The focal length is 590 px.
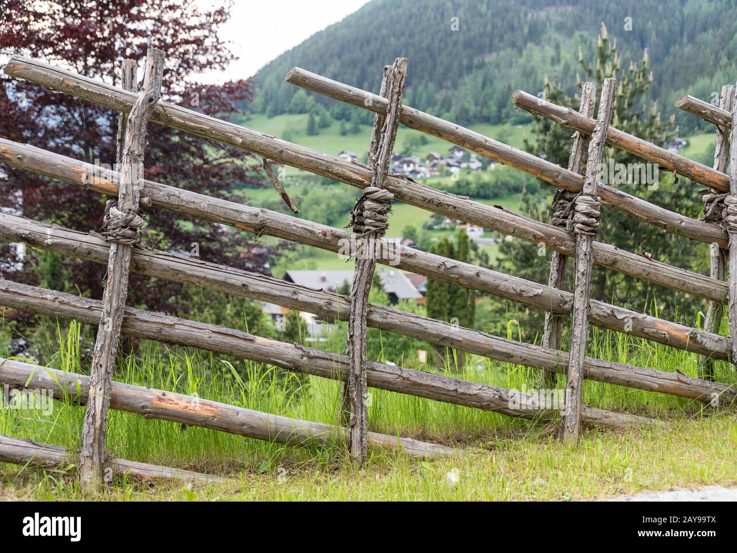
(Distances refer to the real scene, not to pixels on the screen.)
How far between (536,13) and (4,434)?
168ft

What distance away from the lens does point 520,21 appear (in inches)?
1855

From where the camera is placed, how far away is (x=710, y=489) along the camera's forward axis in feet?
8.56

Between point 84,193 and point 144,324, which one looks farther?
point 84,193

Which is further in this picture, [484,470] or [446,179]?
[446,179]

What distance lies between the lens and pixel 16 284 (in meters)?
2.77

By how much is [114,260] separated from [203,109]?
4359mm

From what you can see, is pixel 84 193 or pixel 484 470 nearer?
pixel 484 470

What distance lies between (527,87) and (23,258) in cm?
3888

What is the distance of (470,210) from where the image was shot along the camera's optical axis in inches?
132

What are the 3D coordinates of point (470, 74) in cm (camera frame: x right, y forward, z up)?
(782, 4499, 1547)

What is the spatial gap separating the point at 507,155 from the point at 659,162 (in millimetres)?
1176

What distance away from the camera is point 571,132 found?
28.3 ft

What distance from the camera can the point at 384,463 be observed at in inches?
120

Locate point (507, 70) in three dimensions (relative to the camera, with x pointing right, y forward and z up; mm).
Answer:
(10531, 44271, 15570)

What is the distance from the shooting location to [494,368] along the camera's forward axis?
4312 mm

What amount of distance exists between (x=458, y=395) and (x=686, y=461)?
3.81 ft

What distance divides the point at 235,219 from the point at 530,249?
265 inches

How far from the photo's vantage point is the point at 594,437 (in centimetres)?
346

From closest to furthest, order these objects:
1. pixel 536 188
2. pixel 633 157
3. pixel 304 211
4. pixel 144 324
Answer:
pixel 144 324, pixel 633 157, pixel 536 188, pixel 304 211

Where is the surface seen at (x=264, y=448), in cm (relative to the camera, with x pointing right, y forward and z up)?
(-55, 311, -91)

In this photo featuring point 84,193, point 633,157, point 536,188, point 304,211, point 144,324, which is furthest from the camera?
point 304,211

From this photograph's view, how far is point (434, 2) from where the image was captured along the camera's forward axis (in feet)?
173
